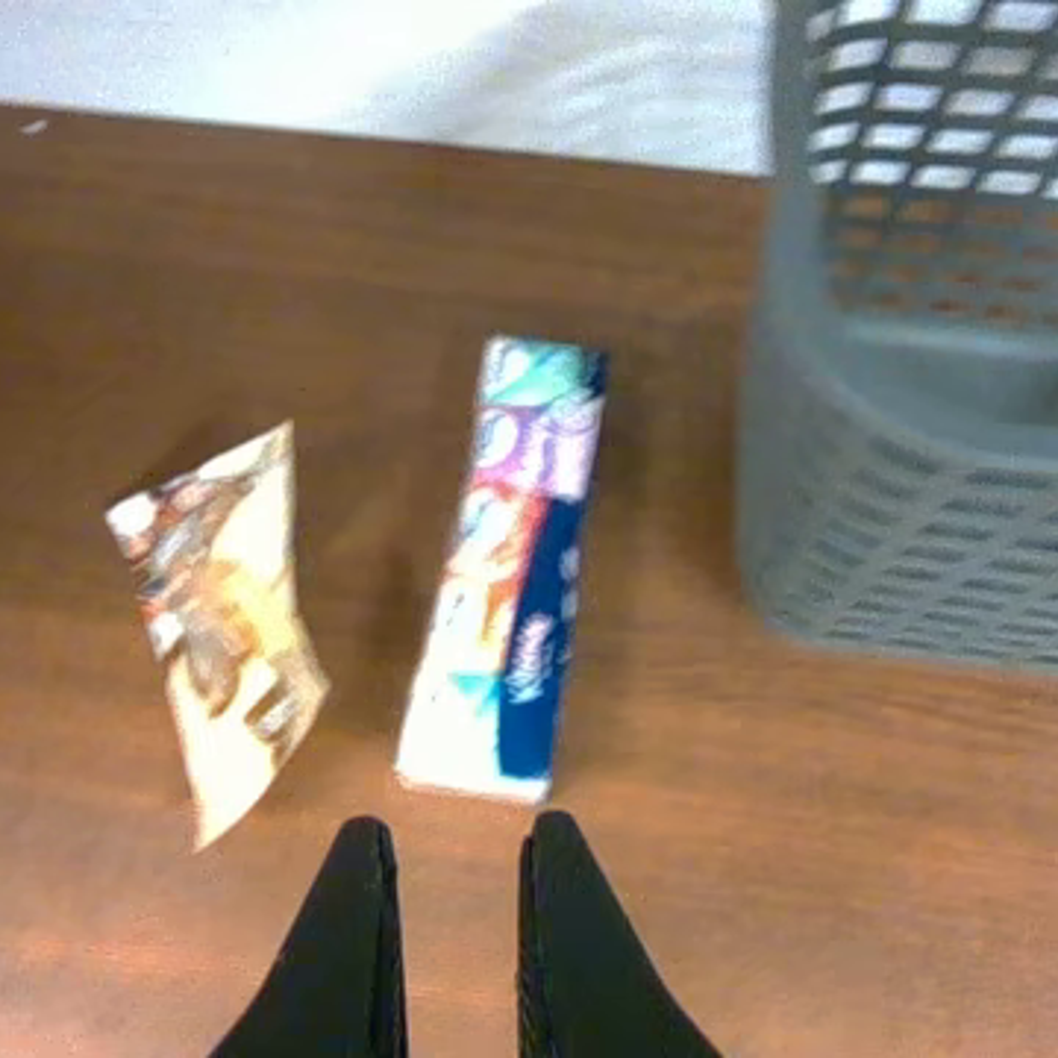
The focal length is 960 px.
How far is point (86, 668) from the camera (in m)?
0.539
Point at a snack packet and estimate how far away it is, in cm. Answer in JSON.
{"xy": [227, 615], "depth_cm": 49.6}
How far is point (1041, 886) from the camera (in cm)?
48.6
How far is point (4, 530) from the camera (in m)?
0.580
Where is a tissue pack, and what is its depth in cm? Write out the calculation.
Location: (512, 574)
Opposite edges: (446, 559), (577, 578)
Size in the image = sqrt((577 - 446)^2 + (578 - 559)^2) = 132 px
Physical size ≈ 7.0 cm
Depth = focal length * physical size / size in the image = 960 * 7.0 / 132 = 50.9 cm
